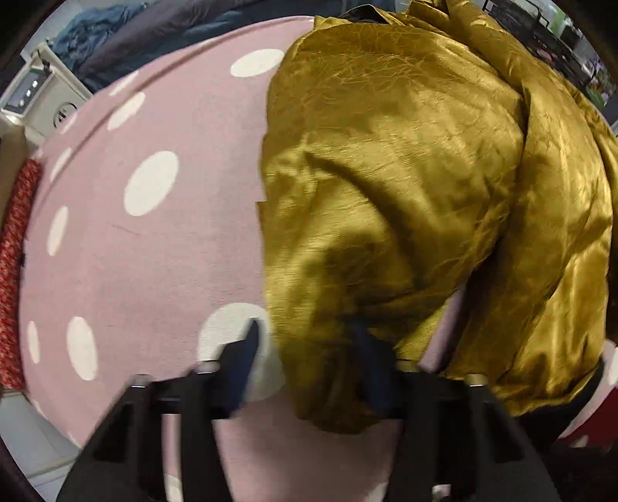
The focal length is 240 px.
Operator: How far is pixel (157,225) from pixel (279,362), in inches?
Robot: 5.6 in
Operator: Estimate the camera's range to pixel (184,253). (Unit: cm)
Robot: 15.7 cm
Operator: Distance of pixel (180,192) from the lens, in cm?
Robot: 16.9 cm
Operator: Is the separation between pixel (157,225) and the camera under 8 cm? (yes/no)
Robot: no
